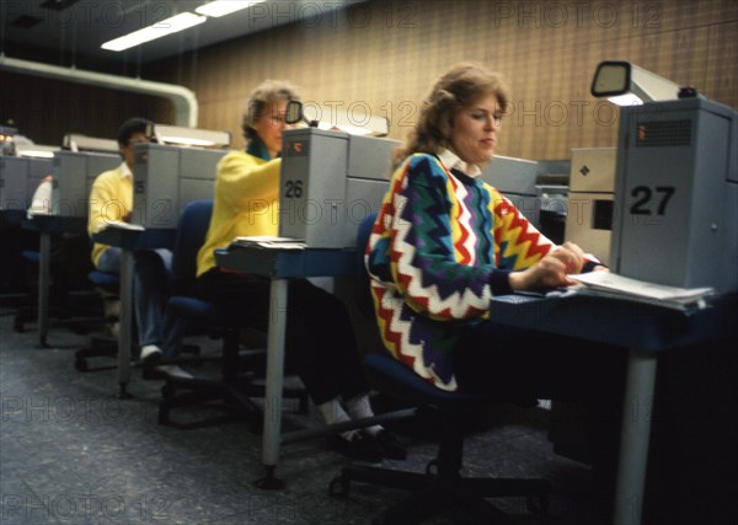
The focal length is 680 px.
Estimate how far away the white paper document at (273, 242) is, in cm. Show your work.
Edge pixels: (231, 242), (306, 245)
Physical span ≈ 21.9 cm
Span in pixels = √((306 − 231)² + (245 − 242)²) = 75 px
Depth = focal length × physical span / span in pixels = 680 × 21.9 / 75 = 198.6 cm
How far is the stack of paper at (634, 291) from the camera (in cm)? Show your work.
Edge pixels: (571, 276), (705, 301)
Physical span ≈ 22.2 cm
Span in pixels = √((705 − 571)² + (301 − 276)²) = 136 px
Depth = focal length × physical span / span in pixels = 680 × 22.2 / 136 = 111.0 cm
